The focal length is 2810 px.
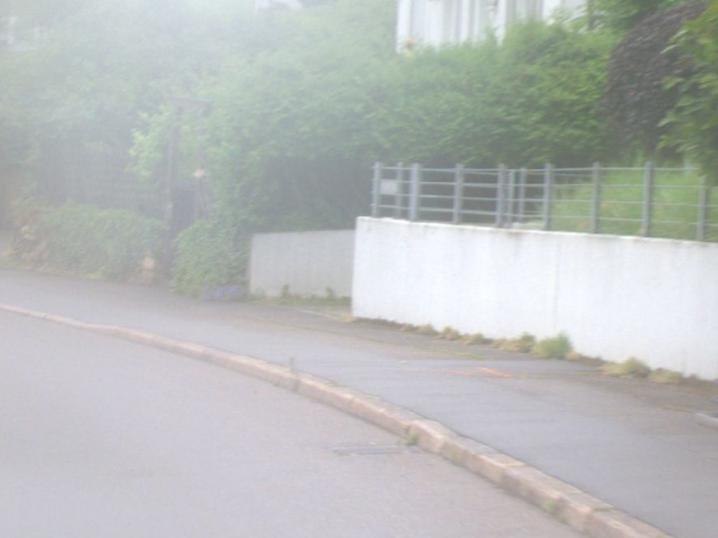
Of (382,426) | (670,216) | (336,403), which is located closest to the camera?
(382,426)

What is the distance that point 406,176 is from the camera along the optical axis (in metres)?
34.4

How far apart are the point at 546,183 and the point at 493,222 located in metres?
0.74

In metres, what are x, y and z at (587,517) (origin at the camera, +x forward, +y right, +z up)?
(12.57, 1.02, -1.10)

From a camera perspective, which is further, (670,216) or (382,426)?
(670,216)

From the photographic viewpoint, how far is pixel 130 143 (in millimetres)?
45587

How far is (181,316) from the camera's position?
30543 mm

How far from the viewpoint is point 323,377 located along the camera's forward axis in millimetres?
20518

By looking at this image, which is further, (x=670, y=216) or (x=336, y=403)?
(x=670, y=216)

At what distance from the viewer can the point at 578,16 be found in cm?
3424

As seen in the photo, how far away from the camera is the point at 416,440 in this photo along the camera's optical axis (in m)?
16.3

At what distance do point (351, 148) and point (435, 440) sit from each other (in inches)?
660

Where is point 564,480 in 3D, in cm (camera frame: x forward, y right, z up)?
(1352, 99, -101)

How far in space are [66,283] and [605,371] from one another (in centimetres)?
1709

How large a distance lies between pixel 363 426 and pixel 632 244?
5150 millimetres

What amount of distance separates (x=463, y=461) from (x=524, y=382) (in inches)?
189

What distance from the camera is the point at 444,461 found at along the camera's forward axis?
15.3 metres

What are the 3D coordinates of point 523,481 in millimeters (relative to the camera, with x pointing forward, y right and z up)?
(14122, 827, -1056)

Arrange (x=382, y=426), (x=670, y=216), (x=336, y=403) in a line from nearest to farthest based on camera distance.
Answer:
1. (x=382, y=426)
2. (x=336, y=403)
3. (x=670, y=216)

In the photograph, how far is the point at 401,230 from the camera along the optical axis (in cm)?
2865

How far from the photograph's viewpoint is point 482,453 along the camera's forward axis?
15253 mm

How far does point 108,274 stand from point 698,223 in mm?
19471
